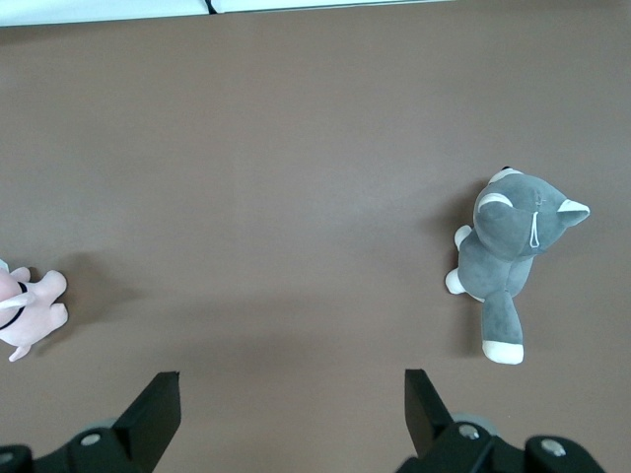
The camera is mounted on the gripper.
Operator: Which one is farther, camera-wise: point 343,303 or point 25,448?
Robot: point 343,303
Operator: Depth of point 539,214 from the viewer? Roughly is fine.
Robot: 475 millimeters
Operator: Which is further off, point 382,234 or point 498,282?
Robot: point 382,234
